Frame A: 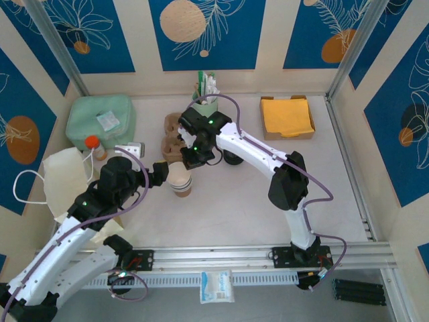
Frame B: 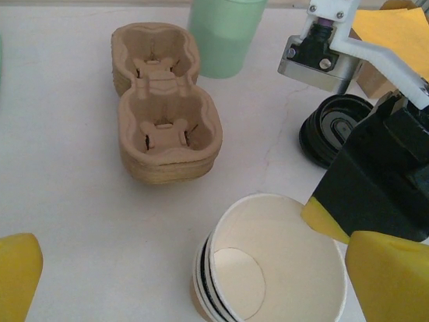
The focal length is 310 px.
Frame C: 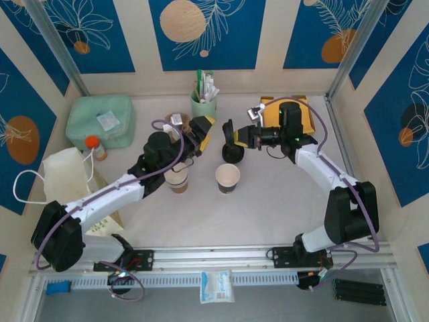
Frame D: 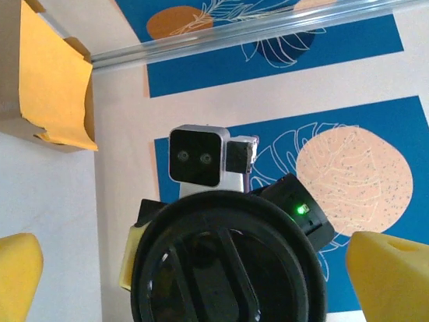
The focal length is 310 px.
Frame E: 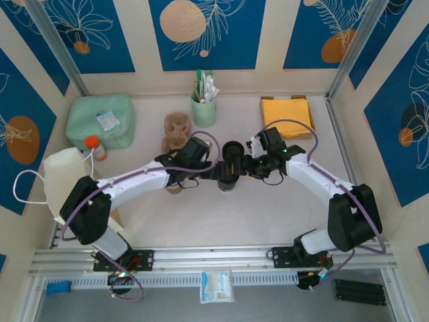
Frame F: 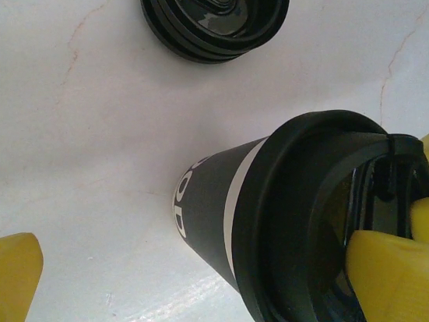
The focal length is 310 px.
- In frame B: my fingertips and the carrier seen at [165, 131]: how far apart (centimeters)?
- ~27 centimetres
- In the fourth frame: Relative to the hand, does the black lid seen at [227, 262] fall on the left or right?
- right
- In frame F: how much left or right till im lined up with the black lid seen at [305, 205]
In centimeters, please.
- right: 3 centimetres
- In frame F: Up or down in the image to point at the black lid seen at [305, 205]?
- up
